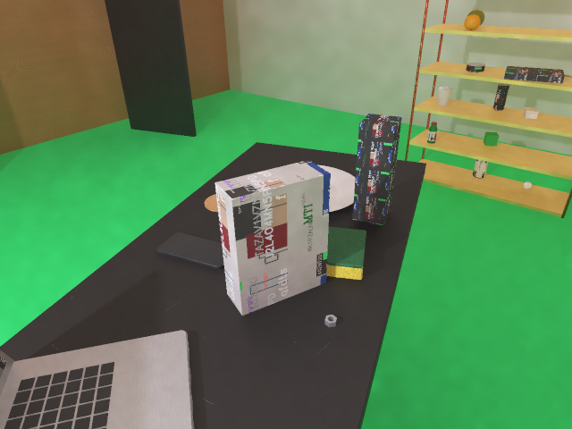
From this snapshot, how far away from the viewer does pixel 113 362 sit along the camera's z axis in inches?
21.70

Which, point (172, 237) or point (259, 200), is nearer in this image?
point (259, 200)

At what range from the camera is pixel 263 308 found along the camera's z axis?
653 mm

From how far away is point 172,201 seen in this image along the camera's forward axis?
2.260 m

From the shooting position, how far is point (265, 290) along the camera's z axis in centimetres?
64.1

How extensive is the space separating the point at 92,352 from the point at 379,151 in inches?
22.59

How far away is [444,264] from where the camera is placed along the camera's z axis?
1.739 meters

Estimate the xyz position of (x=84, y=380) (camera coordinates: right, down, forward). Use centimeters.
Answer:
(-25.2, 20.7, 52.8)

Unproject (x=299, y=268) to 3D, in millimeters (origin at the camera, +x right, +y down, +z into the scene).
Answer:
(22, 84, 658)

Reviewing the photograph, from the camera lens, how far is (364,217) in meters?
0.868

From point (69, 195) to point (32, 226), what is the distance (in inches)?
13.07

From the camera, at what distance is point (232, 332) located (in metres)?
0.612

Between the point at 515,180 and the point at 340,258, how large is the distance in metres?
2.063

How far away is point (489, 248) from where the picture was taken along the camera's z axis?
183.9 cm

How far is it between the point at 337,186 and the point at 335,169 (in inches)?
2.88

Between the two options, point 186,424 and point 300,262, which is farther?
point 300,262

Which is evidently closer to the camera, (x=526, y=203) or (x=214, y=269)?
(x=214, y=269)

